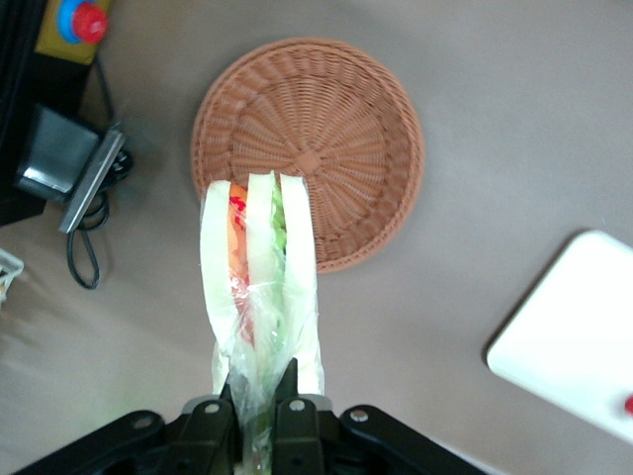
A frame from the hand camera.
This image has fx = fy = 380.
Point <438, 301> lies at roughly 59.5 centimetres from the camera.
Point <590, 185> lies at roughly 53.4 centimetres from the camera.
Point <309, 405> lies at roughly 11.6 centimetres from the camera.
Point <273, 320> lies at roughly 14.1 centimetres from the camera.
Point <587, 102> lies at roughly 50.3 centimetres from the camera.
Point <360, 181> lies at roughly 53.0 centimetres from the camera.
